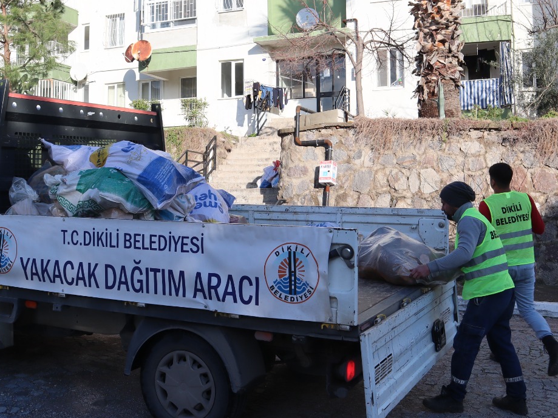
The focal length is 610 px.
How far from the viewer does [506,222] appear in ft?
16.8

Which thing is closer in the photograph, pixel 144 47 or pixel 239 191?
pixel 239 191

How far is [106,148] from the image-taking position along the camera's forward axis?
475 cm

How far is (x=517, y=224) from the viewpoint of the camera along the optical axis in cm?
511

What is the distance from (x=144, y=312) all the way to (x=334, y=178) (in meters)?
6.37

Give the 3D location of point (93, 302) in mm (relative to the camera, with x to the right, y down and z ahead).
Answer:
(-1285, 644, 4266)

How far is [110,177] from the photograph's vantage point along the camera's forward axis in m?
4.35

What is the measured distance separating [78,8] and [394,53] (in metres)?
16.3

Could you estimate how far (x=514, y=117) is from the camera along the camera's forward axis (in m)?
12.2

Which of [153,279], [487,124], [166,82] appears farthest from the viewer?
[166,82]

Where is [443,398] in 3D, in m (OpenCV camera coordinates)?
(1.21, 1.39, 4.57)

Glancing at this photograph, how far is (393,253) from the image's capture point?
14.2 feet

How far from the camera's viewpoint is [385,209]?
518 centimetres

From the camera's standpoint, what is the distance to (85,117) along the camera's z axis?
567cm

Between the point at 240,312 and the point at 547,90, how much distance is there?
53.9 feet

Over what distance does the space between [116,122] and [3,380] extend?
2.52 meters

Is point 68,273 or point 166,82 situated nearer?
point 68,273

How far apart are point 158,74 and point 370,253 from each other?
23.4 metres

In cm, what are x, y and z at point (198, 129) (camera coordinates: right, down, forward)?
(-267, -264, 2019)

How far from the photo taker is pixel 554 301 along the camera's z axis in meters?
8.17

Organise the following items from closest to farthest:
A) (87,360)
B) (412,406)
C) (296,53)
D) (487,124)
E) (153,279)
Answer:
(153,279), (412,406), (87,360), (487,124), (296,53)

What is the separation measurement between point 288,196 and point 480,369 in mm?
5951

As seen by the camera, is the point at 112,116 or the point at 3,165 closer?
the point at 3,165
